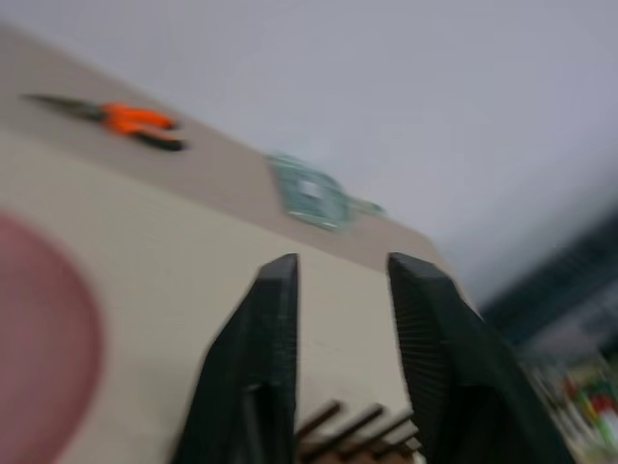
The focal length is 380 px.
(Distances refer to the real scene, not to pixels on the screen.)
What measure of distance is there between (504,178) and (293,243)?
0.56m

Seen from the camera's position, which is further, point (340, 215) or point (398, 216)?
point (398, 216)

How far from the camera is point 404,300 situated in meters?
0.09

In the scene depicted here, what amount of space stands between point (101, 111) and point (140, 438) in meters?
0.33

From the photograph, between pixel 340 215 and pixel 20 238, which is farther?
pixel 340 215

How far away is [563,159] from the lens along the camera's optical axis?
32.37 inches

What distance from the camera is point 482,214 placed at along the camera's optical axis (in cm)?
87.0

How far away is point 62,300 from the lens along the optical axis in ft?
0.78

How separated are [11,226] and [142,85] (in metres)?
0.30

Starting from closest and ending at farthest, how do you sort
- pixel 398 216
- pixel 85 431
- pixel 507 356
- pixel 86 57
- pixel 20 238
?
1. pixel 507 356
2. pixel 85 431
3. pixel 20 238
4. pixel 86 57
5. pixel 398 216

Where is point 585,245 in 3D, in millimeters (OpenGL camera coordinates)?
(680, -26, -927)

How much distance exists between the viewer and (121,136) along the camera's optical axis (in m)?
0.41

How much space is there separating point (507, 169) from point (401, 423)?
0.67 meters

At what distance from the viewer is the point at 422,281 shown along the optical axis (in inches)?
3.06

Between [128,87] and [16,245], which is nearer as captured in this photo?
[16,245]

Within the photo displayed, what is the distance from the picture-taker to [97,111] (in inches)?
15.59

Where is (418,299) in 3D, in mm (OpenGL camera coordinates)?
(22, -13, -77)

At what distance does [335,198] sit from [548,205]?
0.63 metres

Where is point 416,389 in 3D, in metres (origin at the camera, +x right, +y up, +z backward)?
(0.022, -0.032, -0.077)

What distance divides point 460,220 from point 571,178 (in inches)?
11.10

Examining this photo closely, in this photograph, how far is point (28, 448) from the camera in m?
0.18

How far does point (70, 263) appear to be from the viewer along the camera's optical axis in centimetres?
25.6

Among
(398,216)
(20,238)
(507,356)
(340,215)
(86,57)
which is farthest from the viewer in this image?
(398,216)
